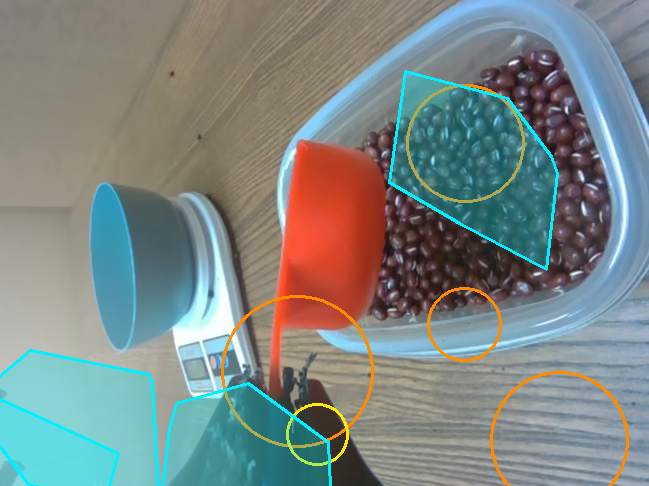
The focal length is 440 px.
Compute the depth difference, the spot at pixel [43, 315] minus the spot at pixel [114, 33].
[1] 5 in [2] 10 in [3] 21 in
3
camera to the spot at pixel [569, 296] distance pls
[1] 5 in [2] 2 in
1
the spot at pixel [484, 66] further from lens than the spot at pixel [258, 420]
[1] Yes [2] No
1
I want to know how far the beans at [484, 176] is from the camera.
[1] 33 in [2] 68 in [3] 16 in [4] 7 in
4
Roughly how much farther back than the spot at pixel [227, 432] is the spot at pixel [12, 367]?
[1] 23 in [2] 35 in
2
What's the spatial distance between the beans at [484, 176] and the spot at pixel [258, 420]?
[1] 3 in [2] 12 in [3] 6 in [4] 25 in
3
